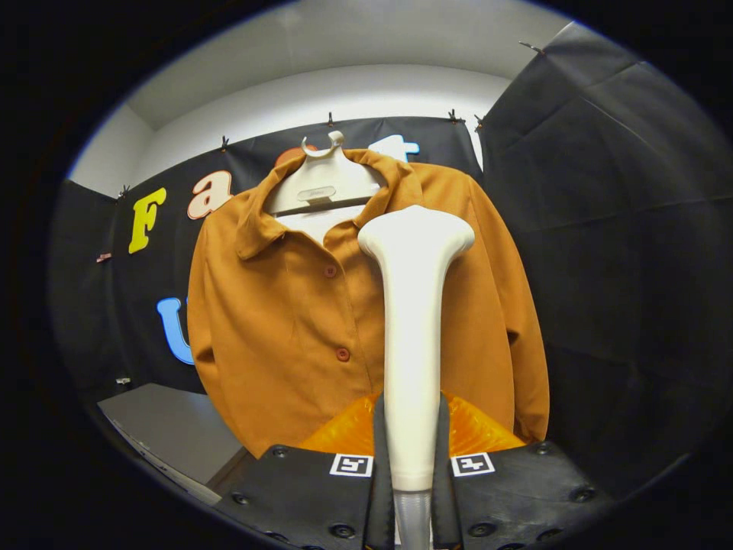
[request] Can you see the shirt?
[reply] Yes.
